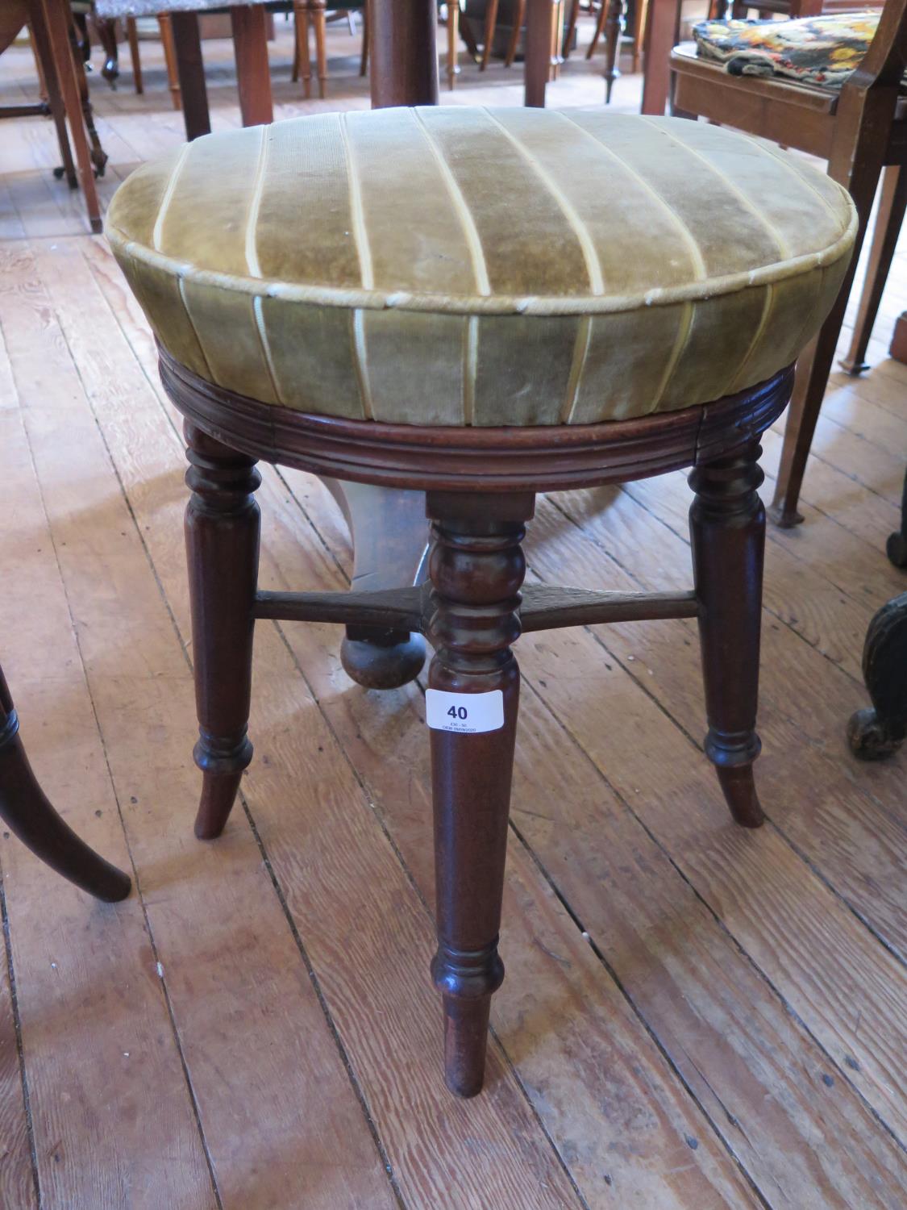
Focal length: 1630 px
- the reeded wooden rim at <478, 447> to the green velvet cushion at <481, 263> dist: 3 inches
- the green velvet cushion at <481, 263> distance from viewpoint: 30 inches
- the spot at <453, 859> depth estimate: 37 inches
- the turned wooden leg at <471, 759> z-depth: 35 inches
- distance from camera to the reeded wooden rim at <478, 447>: 31 inches
